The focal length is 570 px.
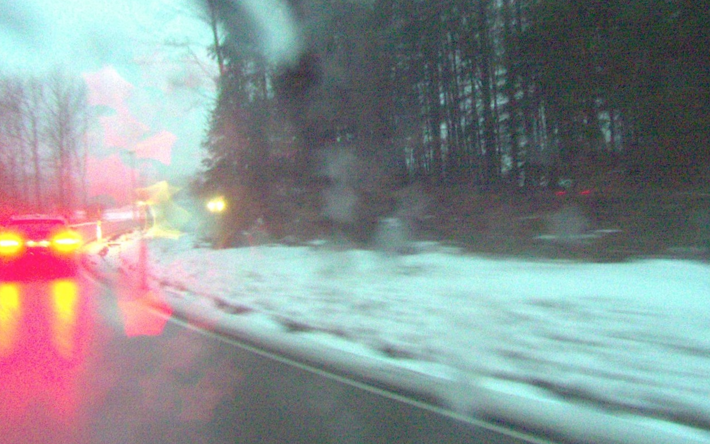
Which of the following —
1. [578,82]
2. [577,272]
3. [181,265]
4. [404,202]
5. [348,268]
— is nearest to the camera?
[577,272]

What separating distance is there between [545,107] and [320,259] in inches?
591

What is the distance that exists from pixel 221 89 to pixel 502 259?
93.5 feet

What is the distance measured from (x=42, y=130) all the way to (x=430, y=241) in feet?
158

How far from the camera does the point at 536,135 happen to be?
2334cm

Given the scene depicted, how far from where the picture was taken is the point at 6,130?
4311 centimetres

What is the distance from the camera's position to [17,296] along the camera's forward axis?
1075 centimetres

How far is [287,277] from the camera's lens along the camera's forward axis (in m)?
10.2

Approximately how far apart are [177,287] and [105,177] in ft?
9.20

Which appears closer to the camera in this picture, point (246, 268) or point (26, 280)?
point (246, 268)

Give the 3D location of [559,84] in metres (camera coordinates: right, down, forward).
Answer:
(8.69, -5.65, 23.46)

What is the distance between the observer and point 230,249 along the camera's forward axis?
15.4 meters

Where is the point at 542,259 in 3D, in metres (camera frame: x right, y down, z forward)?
(2.84, 0.56, 8.50)

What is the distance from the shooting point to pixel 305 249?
13288 mm

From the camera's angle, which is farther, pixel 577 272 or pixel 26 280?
pixel 26 280

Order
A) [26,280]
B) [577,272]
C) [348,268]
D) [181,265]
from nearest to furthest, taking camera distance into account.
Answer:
[577,272], [348,268], [26,280], [181,265]

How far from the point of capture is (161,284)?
14074 millimetres

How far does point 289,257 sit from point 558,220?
6.79 m

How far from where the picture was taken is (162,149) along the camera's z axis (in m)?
11.9

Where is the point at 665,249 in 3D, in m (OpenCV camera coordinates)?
(3.98, 0.35, 7.12)

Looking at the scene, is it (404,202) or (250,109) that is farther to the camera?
(250,109)

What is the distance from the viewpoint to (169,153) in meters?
12.0

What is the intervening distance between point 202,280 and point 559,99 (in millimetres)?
17625
